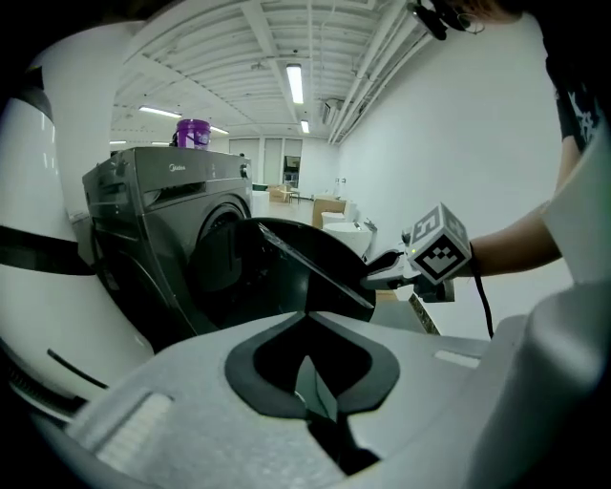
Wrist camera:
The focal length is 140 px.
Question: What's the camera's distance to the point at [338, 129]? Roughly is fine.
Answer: Seen from the camera, the point at [338, 129] lies at a depth of 328 centimeters.

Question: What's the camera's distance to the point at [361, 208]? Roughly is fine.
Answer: Seen from the camera, the point at [361, 208] lies at a depth of 233 centimeters.

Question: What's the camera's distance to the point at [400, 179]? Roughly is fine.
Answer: Seen from the camera, the point at [400, 179] lies at a depth of 128 centimeters.

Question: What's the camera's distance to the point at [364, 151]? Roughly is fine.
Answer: Seen from the camera, the point at [364, 151] lies at a depth of 230 centimeters.

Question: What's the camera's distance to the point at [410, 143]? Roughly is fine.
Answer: Seen from the camera, the point at [410, 143] lies at a depth of 107 centimeters.

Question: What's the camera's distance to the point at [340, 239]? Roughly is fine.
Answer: Seen from the camera, the point at [340, 239] lies at a depth of 177 centimeters.

